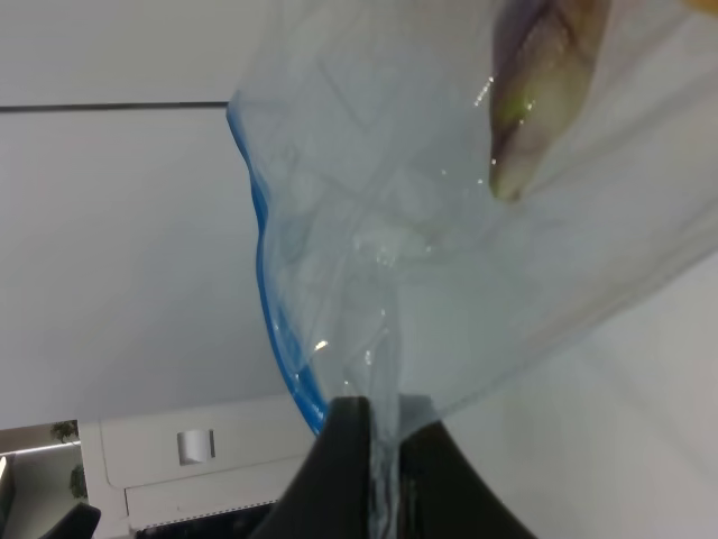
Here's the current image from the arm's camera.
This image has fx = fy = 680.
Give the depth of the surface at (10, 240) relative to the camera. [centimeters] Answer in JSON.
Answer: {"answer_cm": 64.8}
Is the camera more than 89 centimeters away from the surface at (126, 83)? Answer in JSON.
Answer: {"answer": false}
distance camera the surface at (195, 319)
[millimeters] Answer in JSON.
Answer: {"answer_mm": 745}
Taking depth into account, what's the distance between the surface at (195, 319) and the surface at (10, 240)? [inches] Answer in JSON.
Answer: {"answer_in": 7.7}
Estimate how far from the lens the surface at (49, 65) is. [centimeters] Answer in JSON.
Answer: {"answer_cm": 56.7}
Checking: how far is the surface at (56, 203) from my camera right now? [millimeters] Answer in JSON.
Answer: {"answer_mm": 643}
